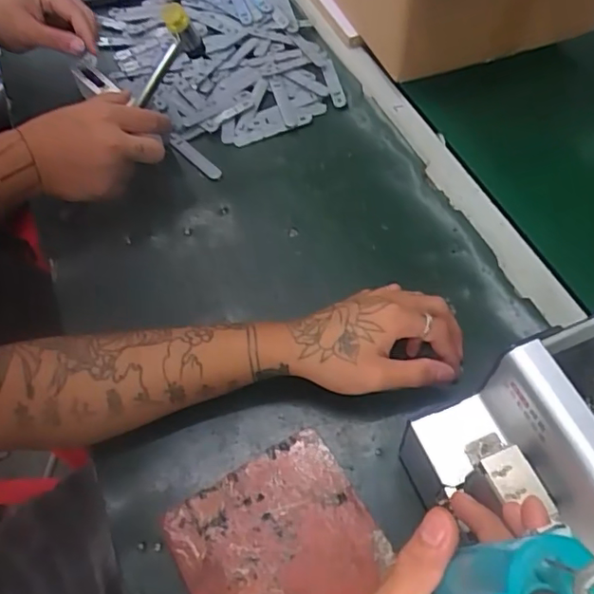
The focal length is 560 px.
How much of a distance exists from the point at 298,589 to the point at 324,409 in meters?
0.148

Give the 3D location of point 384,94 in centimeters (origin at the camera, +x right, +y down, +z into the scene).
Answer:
(10.5, -24.3, 67.4)

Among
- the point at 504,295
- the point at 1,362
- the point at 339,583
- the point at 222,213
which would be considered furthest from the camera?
the point at 222,213

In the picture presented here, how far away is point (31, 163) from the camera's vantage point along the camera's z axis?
528mm

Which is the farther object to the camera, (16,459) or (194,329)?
(16,459)

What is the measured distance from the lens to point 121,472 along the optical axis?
1.476ft

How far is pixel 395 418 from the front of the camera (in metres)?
0.462

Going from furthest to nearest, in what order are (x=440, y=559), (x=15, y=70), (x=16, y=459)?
(x=16, y=459)
(x=15, y=70)
(x=440, y=559)

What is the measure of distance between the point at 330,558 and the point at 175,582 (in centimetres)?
12.1

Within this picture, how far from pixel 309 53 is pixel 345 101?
0.100 metres

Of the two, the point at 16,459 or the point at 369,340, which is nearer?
the point at 369,340

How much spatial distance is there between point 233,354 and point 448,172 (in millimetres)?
323

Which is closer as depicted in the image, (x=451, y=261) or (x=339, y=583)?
(x=339, y=583)

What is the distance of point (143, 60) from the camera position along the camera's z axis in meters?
0.738

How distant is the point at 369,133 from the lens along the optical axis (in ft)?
2.061

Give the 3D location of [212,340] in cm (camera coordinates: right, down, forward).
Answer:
(-6.8, 3.4, 44.9)

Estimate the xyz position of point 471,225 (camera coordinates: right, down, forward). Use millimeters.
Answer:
(174, -72, 562)

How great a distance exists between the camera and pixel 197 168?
2.078 ft

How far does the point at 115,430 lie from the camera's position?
44.4cm

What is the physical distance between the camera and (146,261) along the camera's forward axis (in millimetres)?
573

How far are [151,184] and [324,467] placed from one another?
0.376 meters

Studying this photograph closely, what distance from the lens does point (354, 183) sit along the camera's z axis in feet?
1.952

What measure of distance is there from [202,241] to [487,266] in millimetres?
282
